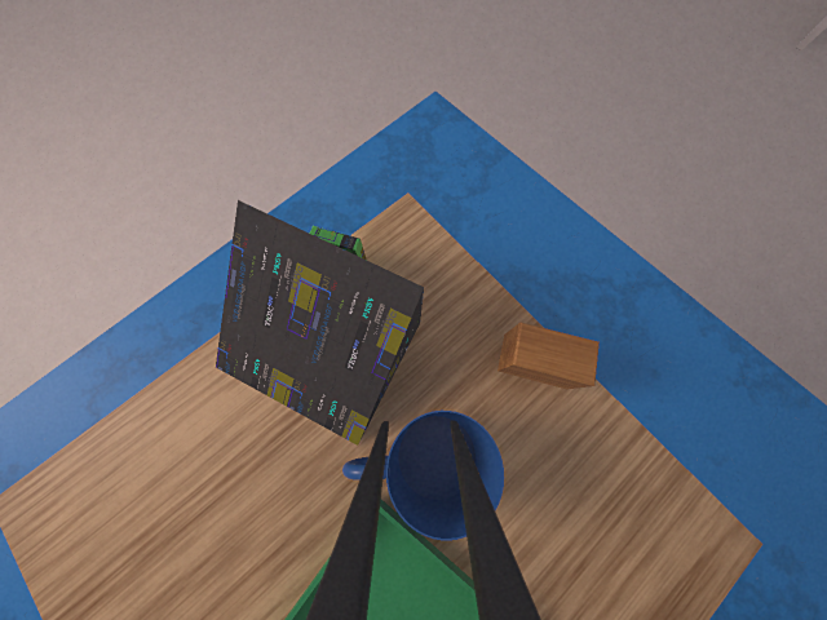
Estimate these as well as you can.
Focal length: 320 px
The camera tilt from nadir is 17°.
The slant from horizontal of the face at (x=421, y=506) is 86°.
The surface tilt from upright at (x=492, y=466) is 4°.
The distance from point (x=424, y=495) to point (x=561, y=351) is 16.5 centimeters.
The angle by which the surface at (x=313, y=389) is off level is 39°.
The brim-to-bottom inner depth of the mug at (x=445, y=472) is 6.9 centimeters.
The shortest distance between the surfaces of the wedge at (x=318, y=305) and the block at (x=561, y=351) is 8.2 centimeters.
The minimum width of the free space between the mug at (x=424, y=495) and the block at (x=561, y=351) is 5.6 centimeters.
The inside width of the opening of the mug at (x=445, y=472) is 7.7 centimeters.
